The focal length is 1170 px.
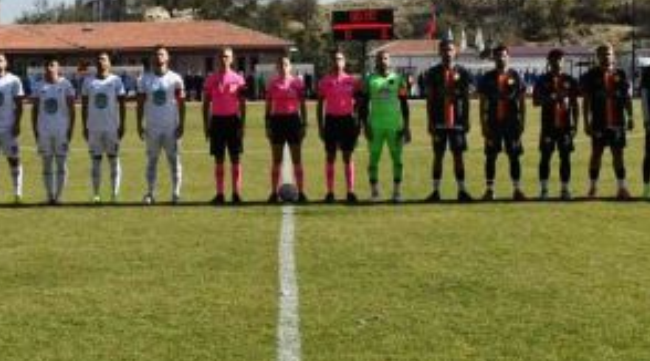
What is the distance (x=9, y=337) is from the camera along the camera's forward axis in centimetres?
704

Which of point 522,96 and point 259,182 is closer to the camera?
point 522,96

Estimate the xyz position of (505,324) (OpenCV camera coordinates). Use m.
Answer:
(1.11, 0.89, 7.38)

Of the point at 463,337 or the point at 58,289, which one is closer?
the point at 463,337

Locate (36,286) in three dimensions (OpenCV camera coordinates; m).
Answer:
(-2.16, 0.79, 8.69)

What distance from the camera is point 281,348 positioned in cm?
673

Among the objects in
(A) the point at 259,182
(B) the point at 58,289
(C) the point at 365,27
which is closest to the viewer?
(B) the point at 58,289

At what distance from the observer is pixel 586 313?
305 inches

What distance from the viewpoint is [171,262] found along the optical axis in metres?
9.72

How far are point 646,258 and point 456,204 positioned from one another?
407 centimetres

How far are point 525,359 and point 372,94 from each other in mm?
7909

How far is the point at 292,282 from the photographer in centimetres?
881

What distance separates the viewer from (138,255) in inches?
397

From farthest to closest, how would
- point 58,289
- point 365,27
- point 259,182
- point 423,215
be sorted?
point 365,27
point 259,182
point 423,215
point 58,289

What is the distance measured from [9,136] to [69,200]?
1.17 meters

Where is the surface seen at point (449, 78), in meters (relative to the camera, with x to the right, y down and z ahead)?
(1.49, -1.22, 14.09)

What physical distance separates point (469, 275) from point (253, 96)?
173ft

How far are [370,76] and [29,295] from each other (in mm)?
6752

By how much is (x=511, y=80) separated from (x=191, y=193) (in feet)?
14.6

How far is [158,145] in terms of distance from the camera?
557 inches

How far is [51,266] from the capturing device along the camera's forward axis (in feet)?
31.3

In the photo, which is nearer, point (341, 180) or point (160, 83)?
point (160, 83)

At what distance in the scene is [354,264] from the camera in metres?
9.60
